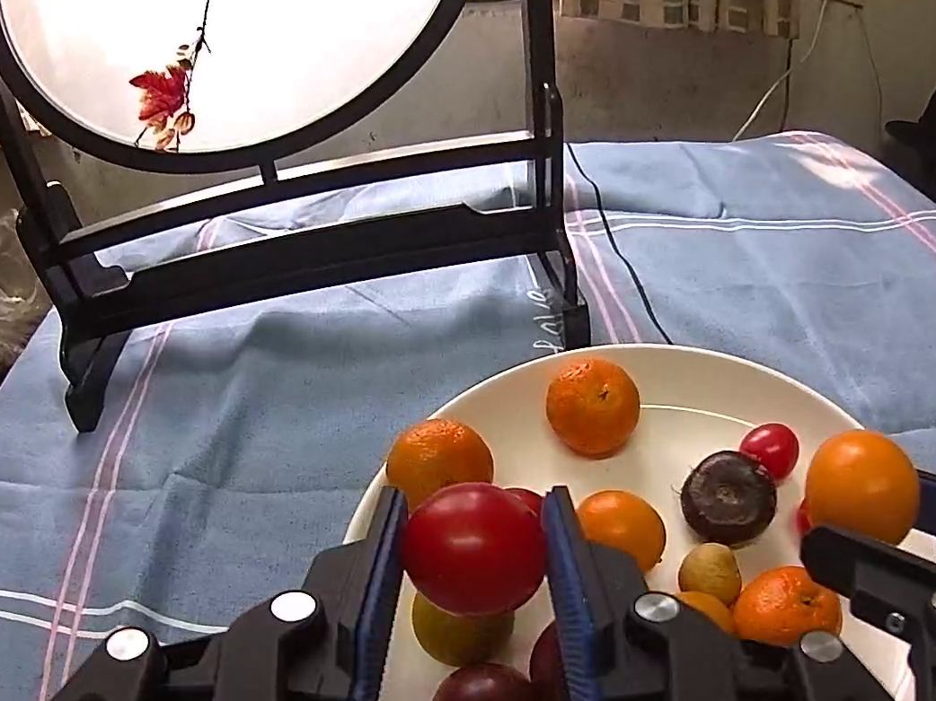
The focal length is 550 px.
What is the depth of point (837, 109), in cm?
89.6
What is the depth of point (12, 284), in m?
0.745
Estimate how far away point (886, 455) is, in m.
0.116
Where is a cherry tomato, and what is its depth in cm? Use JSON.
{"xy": [472, 545], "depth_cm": 10.3}
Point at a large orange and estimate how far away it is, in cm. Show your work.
Location: (593, 398)
Opposite edges: (559, 372), (626, 439)
Apparent size = sqrt((626 - 559)^2 + (439 - 372)^2) = 95 px
Physical size: about 4.4 cm
Distance = focal length * physical size / apparent size = 550 * 4.4 / 95 = 25.5 cm
